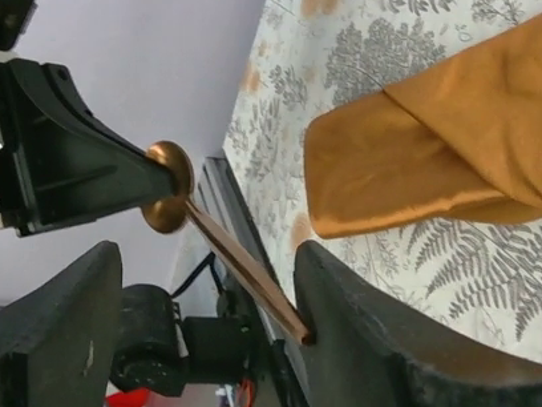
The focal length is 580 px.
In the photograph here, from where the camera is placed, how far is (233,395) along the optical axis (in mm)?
592

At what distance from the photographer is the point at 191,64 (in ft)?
2.305

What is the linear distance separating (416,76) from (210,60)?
41.3cm

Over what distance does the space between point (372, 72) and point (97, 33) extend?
0.377 m

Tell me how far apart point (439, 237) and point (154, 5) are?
46.1 cm

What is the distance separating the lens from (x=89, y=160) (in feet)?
1.005

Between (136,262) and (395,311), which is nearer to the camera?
(395,311)

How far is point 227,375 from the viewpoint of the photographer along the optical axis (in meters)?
0.537

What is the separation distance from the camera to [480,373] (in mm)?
68

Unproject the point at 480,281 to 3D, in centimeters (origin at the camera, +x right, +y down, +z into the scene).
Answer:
(10.4, 3.9, 30.4)

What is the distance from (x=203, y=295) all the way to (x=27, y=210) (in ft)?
1.285

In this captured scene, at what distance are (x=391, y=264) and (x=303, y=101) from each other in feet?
0.651

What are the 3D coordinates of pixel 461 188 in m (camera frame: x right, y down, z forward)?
(0.092, -0.008, 0.292)

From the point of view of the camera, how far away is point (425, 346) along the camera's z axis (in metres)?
0.082

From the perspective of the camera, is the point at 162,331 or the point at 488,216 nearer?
the point at 488,216

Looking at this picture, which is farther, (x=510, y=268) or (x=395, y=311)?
(x=510, y=268)

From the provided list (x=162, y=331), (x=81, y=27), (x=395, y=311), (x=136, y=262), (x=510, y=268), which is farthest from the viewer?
(x=136, y=262)

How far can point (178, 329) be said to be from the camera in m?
0.521

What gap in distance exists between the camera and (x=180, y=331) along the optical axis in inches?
20.62

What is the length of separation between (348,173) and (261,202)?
210mm

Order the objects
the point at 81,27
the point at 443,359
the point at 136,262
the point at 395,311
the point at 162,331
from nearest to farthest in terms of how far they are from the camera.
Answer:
the point at 443,359
the point at 395,311
the point at 162,331
the point at 81,27
the point at 136,262

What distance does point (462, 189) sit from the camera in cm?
29.2

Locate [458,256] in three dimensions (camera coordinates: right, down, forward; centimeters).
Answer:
(9.9, 2.8, 32.0)
